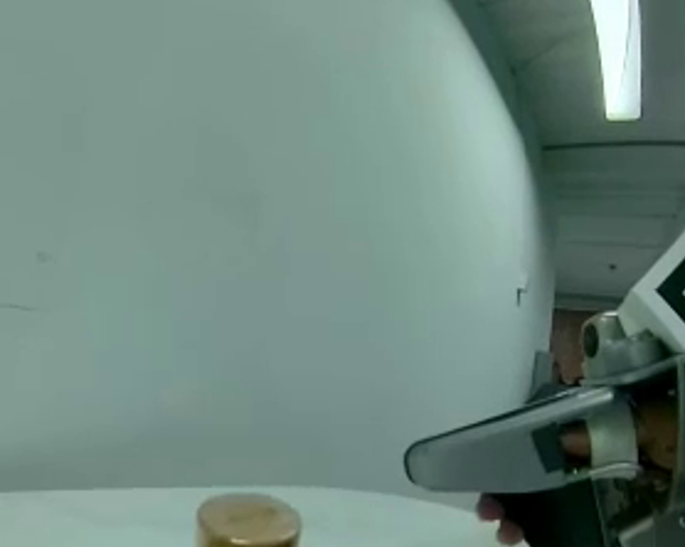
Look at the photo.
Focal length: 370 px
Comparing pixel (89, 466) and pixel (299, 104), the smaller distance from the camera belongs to pixel (89, 466).
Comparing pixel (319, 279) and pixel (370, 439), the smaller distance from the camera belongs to pixel (319, 279).
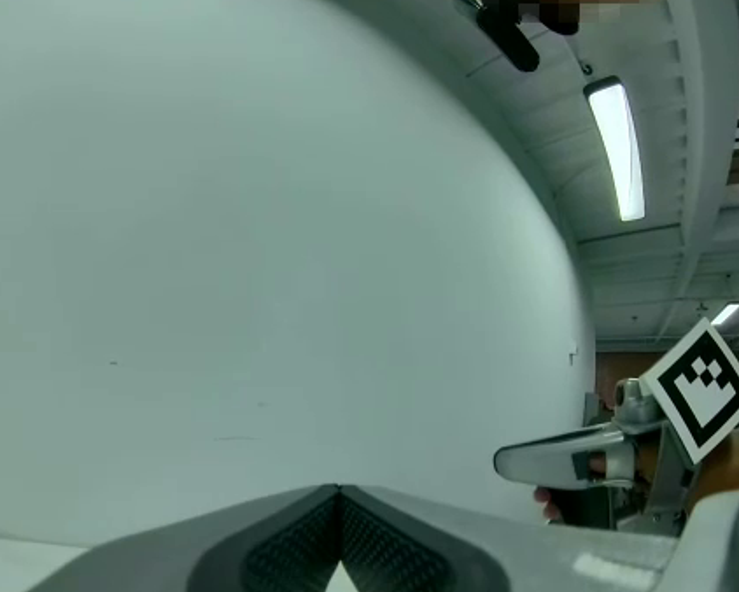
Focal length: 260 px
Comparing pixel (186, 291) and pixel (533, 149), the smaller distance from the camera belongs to pixel (186, 291).
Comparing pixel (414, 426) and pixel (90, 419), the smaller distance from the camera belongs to pixel (90, 419).
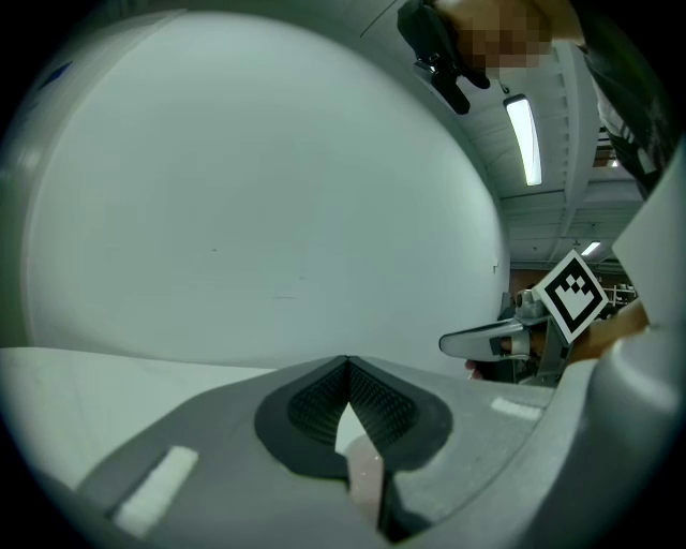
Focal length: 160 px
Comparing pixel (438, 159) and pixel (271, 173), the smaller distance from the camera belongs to pixel (271, 173).
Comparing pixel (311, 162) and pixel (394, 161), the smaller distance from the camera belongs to pixel (311, 162).
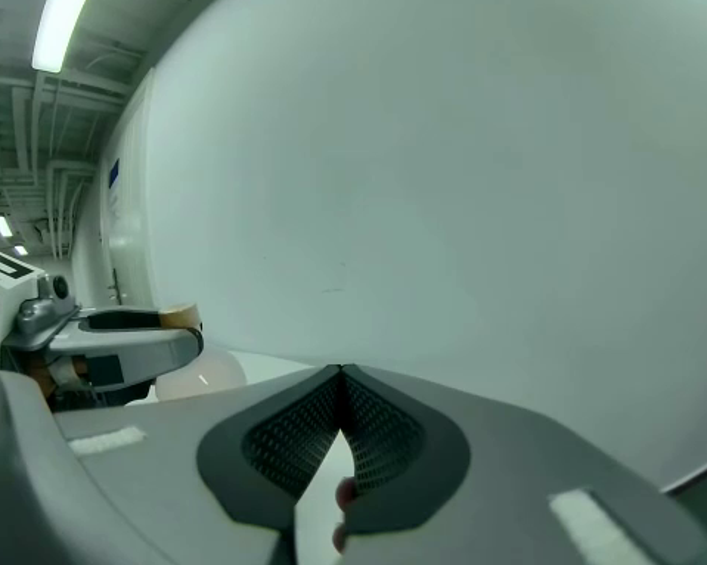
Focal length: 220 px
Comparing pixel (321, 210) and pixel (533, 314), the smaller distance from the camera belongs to pixel (533, 314).
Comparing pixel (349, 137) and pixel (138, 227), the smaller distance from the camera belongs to pixel (349, 137).
